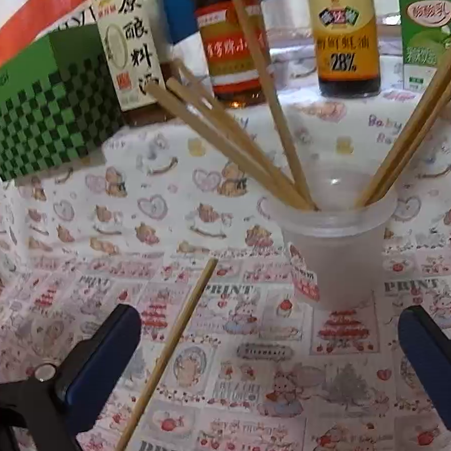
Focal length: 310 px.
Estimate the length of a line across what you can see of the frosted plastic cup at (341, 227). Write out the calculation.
True size: about 12.9 cm
Edges: (319, 162), (366, 302)
Size in the image = sqrt((366 - 319)^2 + (302 - 162)^2) = 148 px
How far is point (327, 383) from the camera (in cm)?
19.0
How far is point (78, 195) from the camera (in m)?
0.306
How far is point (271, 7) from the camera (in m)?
0.244
